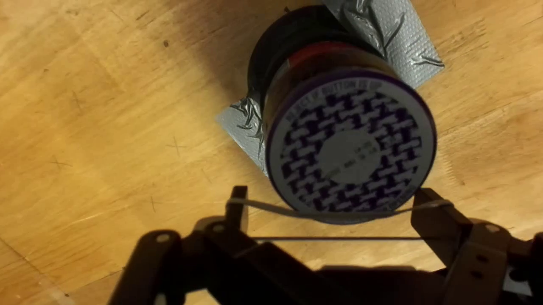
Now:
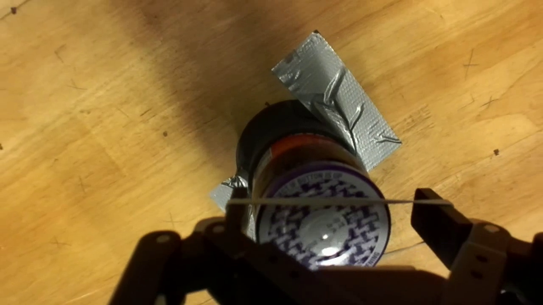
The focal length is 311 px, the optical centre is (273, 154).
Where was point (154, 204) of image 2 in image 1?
[156, 126]
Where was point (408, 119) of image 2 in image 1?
[457, 36]
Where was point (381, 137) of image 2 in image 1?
[420, 58]
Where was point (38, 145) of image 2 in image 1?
[24, 51]
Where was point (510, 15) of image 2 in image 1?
out of view
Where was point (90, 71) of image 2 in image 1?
out of view
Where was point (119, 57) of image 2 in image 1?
out of view
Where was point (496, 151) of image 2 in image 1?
out of view
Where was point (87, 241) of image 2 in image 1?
[87, 162]
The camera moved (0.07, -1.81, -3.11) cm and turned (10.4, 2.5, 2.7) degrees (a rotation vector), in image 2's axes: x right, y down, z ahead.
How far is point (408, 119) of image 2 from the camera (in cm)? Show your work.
Same point in image 1: (457, 36)
Lens distortion: small
Without the rotation = (457, 36) rotated by (-10.4, -2.5, -2.7) degrees = (426, 92)
Parallax in y = 92 − 119 = -27 px
Pixels from centre = 92 − 154 = -62 px
Depth = (focal length × move down − pixels from centre × move ahead) ÷ parallax = (311 × (-1.81) − (-62) × (-3.11)) ÷ (-27) = (-562.91 − 192.82) ÷ (-27) = -755.73 ÷ (-27) = 28.0 cm
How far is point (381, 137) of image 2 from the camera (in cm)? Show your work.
Same point in image 1: (420, 58)
Lens distortion: small
Without the rotation = (420, 58) rotated by (-10.4, -2.5, -2.7) degrees = (395, 112)
Parallax in y = 112 − 137 = -25 px
Pixels from centre = 112 − 154 = -42 px
Depth = (focal length × move down − pixels from centre × move ahead) ÷ parallax = (311 × (-1.81) − (-42) × (-3.11)) ÷ (-25) = (-562.91 − 130.62) ÷ (-25) = -693.53 ÷ (-25) = 27.7 cm
